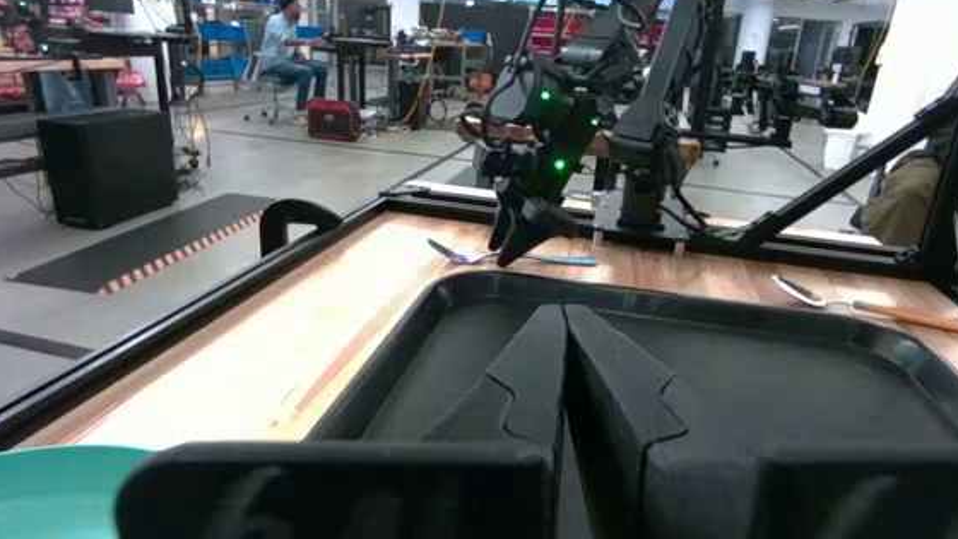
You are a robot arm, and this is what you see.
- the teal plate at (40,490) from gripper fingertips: 32.0 cm.
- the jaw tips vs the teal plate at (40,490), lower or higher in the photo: Higher.
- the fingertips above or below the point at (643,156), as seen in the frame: Below.
